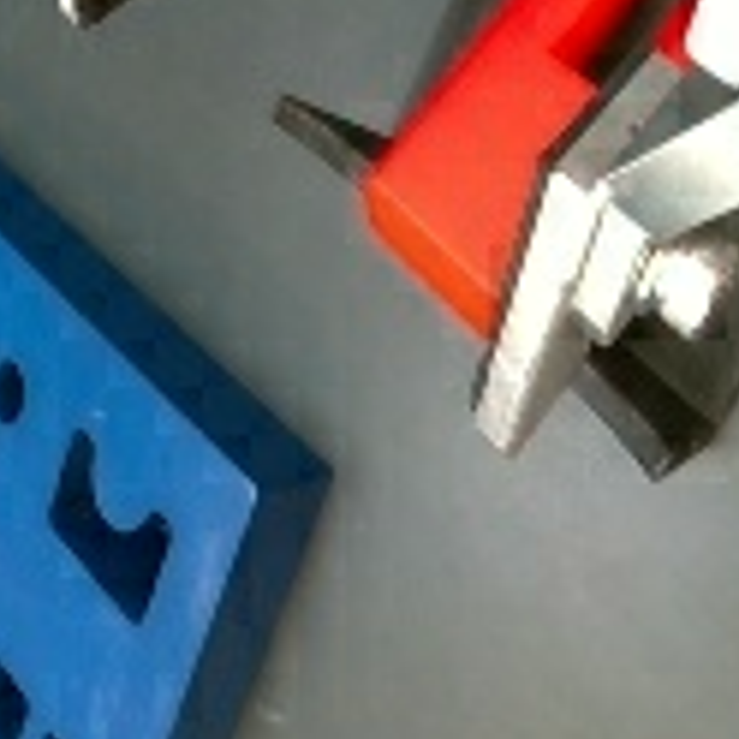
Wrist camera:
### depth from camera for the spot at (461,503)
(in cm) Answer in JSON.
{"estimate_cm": 31.1}

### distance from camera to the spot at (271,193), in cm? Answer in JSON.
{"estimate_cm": 34.1}

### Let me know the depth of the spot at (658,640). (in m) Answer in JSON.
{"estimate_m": 0.286}

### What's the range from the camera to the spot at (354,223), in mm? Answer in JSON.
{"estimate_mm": 326}

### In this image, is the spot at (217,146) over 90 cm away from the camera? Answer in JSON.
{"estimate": false}

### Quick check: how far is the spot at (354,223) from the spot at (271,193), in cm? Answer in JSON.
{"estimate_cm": 3.5}

